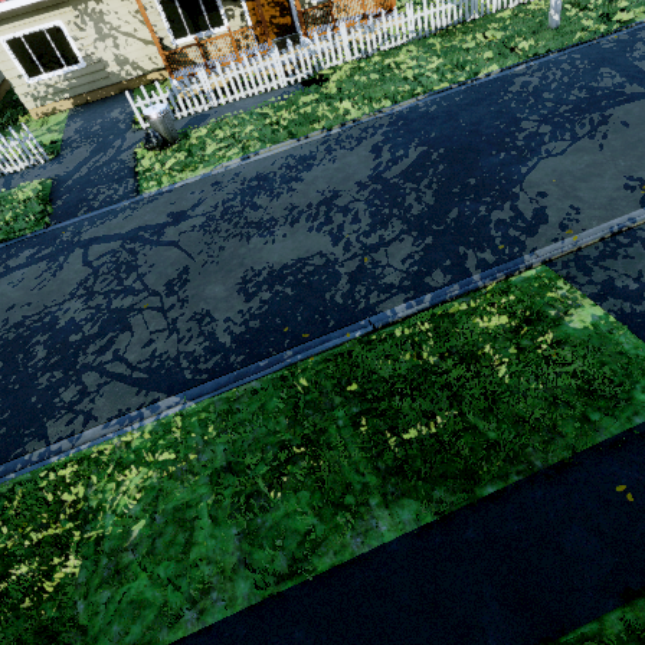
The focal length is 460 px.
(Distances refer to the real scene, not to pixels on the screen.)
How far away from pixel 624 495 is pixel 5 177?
1654cm

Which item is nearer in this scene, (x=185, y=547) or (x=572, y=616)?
(x=572, y=616)

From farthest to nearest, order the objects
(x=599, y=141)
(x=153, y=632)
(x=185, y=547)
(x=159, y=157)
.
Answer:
1. (x=159, y=157)
2. (x=599, y=141)
3. (x=185, y=547)
4. (x=153, y=632)

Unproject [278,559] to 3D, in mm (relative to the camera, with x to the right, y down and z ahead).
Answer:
(-414, 2336, 4570)

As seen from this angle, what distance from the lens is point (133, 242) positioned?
9.96 metres

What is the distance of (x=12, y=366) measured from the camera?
7.97 metres

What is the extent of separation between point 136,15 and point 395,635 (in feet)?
62.6

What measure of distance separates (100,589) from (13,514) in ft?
5.50

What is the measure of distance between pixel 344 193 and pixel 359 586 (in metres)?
7.23

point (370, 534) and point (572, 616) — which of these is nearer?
point (572, 616)

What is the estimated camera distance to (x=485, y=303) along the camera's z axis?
6.32 metres

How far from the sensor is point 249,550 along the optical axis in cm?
471

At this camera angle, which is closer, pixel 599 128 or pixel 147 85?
pixel 599 128

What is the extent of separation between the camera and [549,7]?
14.0m

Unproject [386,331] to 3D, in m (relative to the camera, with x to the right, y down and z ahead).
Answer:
(0.92, 0.13, 6.40)

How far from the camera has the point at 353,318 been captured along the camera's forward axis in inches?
269

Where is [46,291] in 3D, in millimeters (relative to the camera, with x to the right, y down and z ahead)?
(-5247, -588, 9363)

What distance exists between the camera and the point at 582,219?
23.4 feet

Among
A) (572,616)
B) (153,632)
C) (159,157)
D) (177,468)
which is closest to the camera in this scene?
(572,616)

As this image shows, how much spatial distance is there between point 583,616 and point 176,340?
20.4 feet

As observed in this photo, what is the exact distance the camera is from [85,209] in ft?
38.2

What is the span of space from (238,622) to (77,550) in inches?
84.9

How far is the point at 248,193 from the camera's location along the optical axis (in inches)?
407
